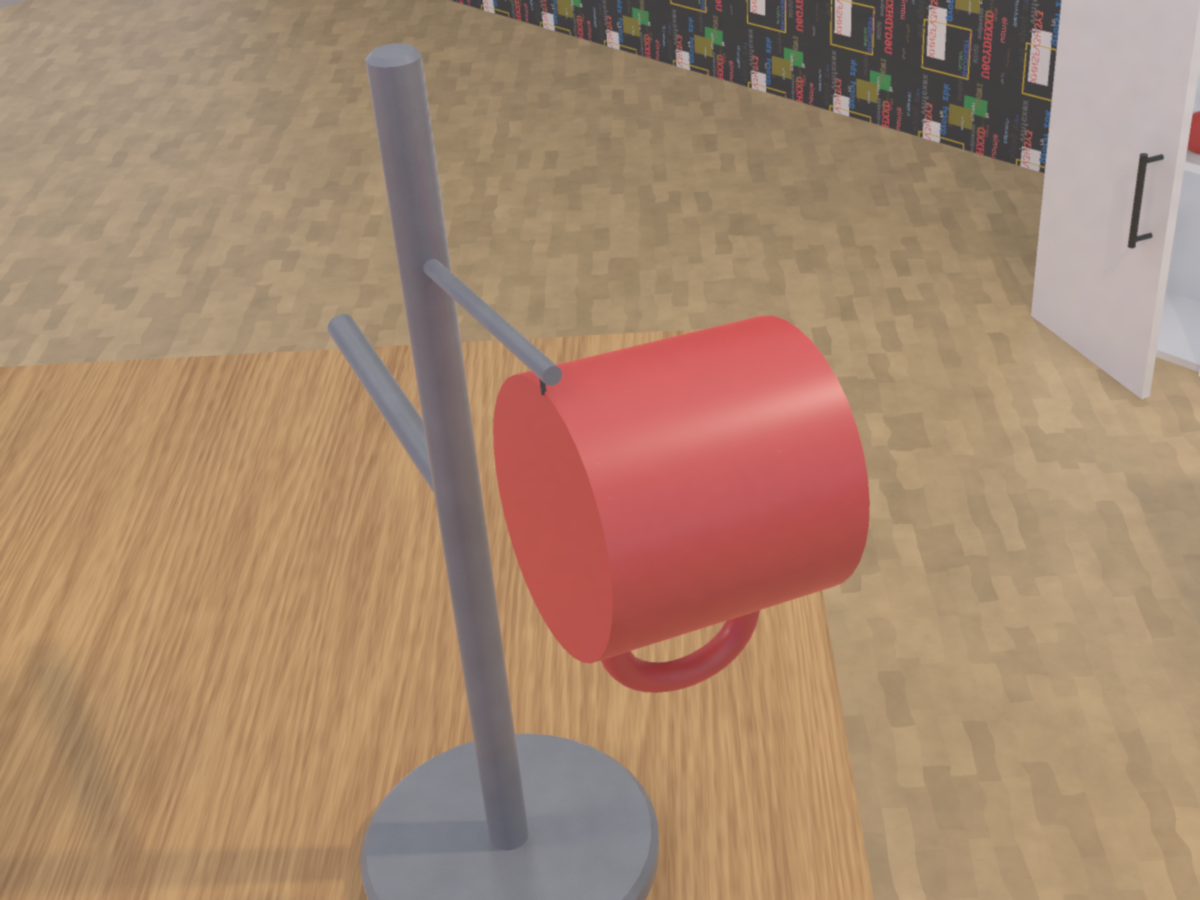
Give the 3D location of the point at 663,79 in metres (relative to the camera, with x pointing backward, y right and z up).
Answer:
(-3.444, 0.141, 0.823)

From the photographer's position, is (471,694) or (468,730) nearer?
(471,694)

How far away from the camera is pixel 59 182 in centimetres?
319.7

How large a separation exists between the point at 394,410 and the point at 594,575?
0.192m

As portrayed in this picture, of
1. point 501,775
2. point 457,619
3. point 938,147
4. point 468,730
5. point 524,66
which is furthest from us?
point 524,66

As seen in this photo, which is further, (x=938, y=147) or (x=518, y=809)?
(x=938, y=147)

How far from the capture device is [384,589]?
817mm

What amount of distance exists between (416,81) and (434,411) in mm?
115

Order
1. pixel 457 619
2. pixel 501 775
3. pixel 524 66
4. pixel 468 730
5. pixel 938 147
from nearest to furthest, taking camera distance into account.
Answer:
pixel 457 619 < pixel 501 775 < pixel 468 730 < pixel 938 147 < pixel 524 66

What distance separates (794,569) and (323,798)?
333 millimetres

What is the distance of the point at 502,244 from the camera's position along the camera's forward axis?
281.5cm

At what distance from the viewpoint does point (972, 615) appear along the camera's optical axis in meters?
1.883

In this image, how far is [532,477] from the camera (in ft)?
1.492

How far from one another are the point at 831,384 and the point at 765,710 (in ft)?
1.032

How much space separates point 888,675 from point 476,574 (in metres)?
1.317

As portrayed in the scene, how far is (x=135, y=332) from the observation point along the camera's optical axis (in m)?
2.634

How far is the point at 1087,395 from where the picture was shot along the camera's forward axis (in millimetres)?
2268

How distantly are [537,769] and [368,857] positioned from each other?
0.083m

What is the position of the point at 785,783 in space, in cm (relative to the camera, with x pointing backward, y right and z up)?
(-68.4, 8.2, -14.7)

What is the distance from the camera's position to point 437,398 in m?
0.521

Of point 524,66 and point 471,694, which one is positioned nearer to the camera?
point 471,694

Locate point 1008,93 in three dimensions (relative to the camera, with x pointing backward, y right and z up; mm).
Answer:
(-2887, 760, 664)

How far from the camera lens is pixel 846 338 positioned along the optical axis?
8.045ft
